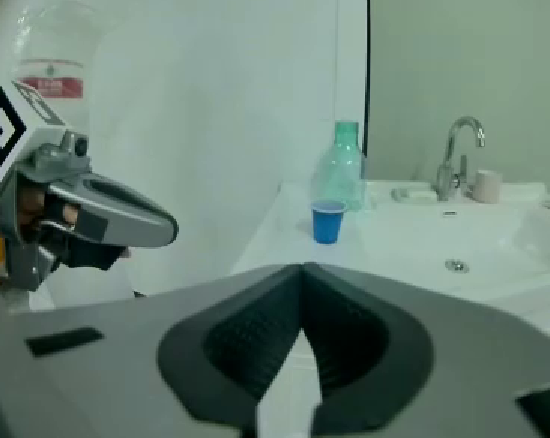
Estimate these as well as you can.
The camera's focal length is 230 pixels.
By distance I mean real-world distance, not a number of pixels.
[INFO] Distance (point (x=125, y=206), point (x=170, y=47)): 0.84 m
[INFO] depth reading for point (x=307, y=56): 0.57 m
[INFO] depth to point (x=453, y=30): 0.51 m
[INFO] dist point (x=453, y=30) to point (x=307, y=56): 0.63 m
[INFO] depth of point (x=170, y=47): 0.65 m
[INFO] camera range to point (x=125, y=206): 0.17 m
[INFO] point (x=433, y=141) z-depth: 0.72 m
